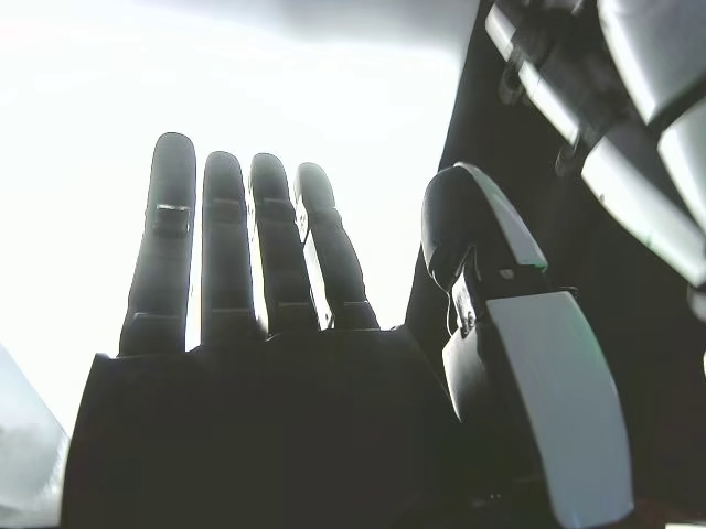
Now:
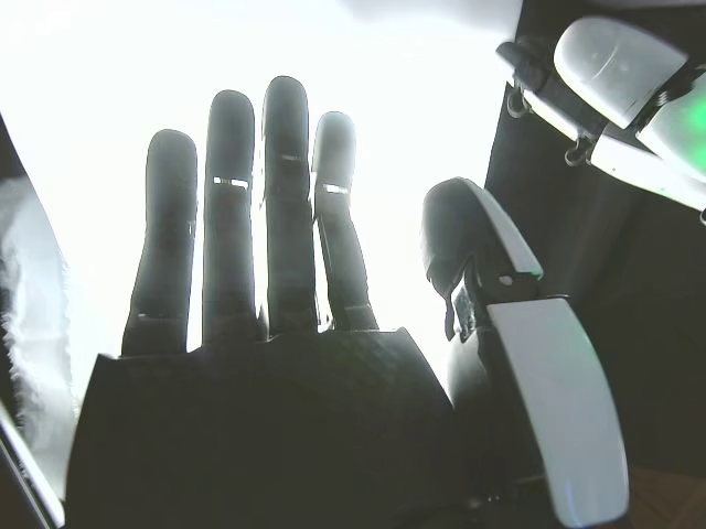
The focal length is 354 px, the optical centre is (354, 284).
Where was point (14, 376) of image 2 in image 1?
out of view
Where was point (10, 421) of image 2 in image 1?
out of view
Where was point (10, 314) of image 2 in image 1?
out of view
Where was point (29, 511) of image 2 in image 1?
out of view
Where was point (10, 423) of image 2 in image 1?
out of view
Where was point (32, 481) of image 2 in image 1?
out of view
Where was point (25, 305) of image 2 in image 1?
out of view
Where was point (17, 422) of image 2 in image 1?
out of view
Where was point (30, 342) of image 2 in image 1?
out of view
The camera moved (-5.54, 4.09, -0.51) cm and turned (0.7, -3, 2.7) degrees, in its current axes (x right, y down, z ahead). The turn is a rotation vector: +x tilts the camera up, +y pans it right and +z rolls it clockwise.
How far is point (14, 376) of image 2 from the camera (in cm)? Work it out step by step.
In image 1: out of view, so can't triangulate
Estimated depth ≈ 28.9 cm
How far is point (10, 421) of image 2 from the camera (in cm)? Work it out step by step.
In image 1: out of view, so can't triangulate
Estimated depth ≈ 29.1 cm
